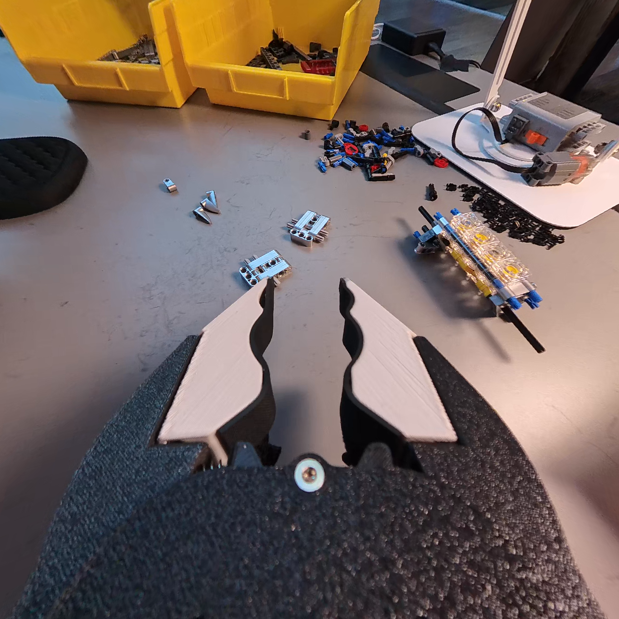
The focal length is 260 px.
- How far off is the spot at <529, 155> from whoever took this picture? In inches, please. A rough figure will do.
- 11 inches
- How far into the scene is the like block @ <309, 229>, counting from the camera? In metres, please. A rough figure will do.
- 0.25 metres
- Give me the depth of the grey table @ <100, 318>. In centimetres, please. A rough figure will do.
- 20 centimetres
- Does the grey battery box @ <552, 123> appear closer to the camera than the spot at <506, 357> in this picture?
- no
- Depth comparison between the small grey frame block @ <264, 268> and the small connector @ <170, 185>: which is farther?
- the small connector
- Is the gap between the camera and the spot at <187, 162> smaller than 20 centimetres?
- no
